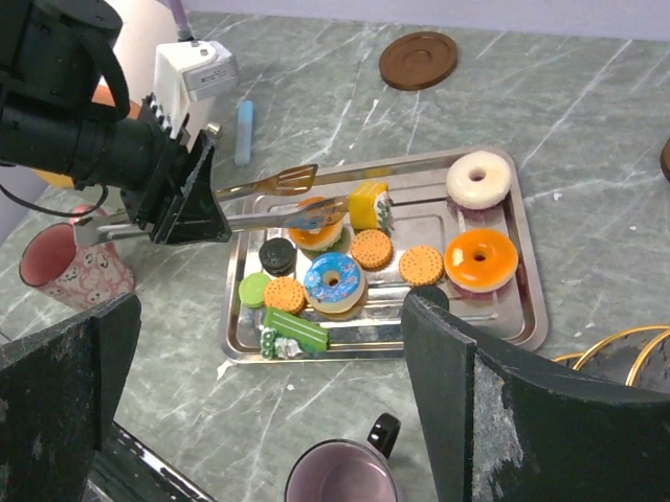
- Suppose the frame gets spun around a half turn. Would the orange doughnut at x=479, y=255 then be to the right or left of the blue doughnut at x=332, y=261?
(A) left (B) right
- A
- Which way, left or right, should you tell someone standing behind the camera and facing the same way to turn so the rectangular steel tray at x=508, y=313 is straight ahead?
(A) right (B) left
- A
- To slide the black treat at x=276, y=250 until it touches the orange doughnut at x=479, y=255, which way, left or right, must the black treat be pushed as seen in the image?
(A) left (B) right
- B
